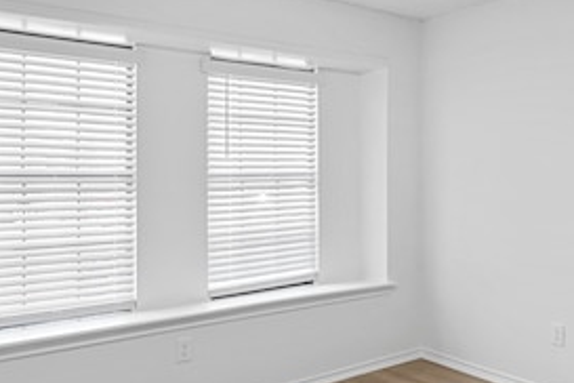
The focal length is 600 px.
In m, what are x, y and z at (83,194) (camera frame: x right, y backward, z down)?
(-1.07, -3.63, 0.01)

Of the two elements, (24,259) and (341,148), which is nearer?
(24,259)

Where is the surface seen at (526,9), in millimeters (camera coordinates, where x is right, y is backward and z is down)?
(1590, -3674, -1212)

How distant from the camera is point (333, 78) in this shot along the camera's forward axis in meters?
4.45

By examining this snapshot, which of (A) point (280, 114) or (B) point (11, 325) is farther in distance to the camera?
(A) point (280, 114)

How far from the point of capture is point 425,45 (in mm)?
4535

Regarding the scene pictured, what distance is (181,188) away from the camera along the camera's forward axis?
3.83 m

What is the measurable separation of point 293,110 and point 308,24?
0.63 meters

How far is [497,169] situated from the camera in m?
3.93

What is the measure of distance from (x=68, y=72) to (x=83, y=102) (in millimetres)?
172

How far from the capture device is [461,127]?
4213 millimetres

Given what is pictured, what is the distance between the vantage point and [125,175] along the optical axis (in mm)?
3713

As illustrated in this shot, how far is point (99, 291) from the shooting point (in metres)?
3.71

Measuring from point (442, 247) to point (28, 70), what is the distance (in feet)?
9.45

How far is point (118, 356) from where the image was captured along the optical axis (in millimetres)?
3516

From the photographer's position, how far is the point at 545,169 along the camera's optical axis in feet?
11.7

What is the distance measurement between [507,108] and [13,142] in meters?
2.91

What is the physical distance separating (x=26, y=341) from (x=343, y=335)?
1930mm

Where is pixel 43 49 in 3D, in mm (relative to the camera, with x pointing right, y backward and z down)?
(-1231, -3477, -759)

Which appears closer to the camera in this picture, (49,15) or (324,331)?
(49,15)

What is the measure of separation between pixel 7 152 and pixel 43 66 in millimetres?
492
